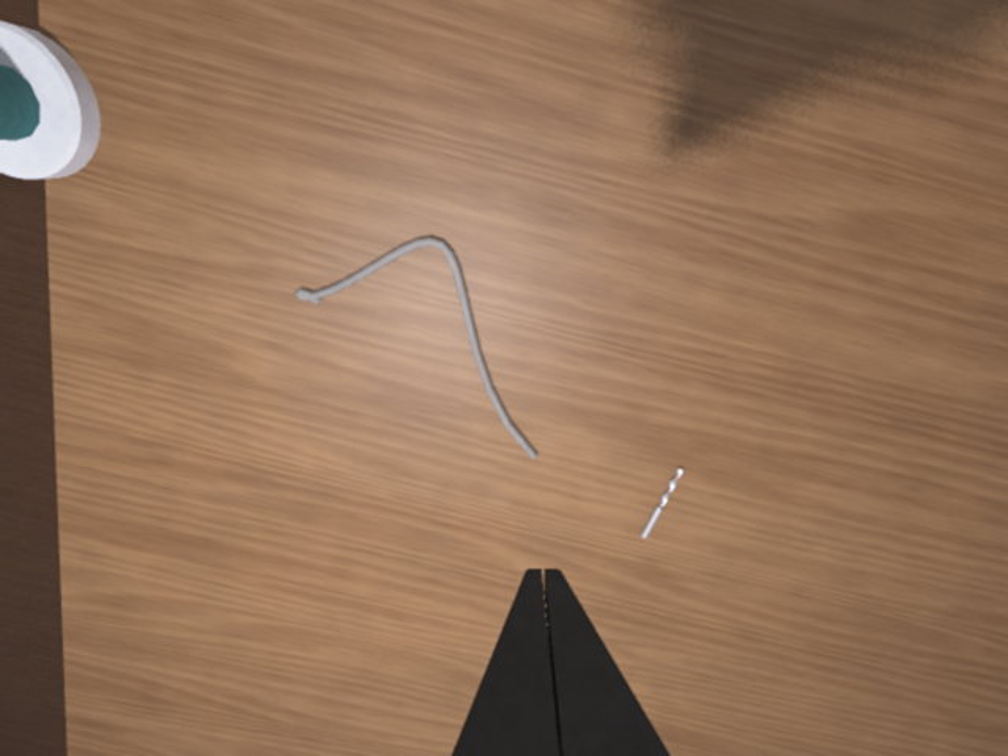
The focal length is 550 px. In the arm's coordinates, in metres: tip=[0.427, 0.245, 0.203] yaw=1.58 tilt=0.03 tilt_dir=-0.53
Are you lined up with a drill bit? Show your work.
Drill bit: at (662, 503)
Where the gripper would land: (526, 299)
Offset right in the picture ≈ 0.115 m
Offset up in the picture ≈ -0.169 m
Picture right, in the arm's axes = (cos(yaw), sin(yaw)) = (cos(1.58), sin(1.58)) = (-0.009, 1.000)
Picture up, in the arm's axes = (-sin(yaw), cos(yaw)) = (-1.000, -0.009)
Move = offset right * picture right + offset up * picture up = 0.115 * (-0.009, 1.000) + (-0.169) * (-1.000, -0.009) = (0.168, 0.117) m
New position = tip + move = (0.427, 0.245) + (0.168, 0.117) = (0.595, 0.362) m
Distance to move = sqrt(0.168^2 + 0.117^2) = 0.205 m
Lined up (within 0.02 m)? 0.205 >= 0.02, so no
